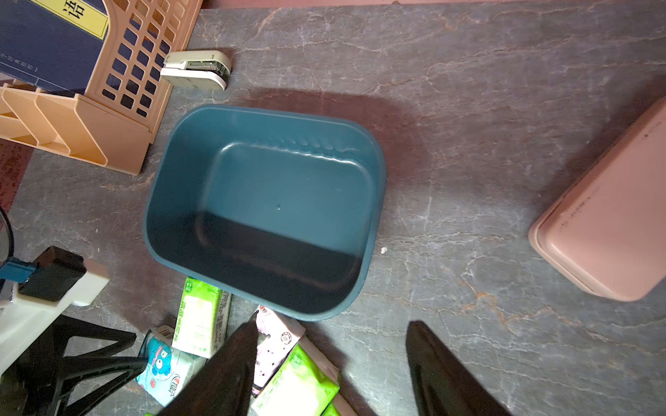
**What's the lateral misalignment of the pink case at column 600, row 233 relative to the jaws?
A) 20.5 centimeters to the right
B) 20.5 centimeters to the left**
A

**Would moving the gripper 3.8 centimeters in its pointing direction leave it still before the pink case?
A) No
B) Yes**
B

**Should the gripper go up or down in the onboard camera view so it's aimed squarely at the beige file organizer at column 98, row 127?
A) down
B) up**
B

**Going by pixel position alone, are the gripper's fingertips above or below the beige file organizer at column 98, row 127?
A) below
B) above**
A

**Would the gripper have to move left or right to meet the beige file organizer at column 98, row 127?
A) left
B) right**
A

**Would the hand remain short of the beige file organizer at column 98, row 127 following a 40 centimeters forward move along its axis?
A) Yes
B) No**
B

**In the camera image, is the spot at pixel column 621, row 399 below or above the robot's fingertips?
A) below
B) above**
A

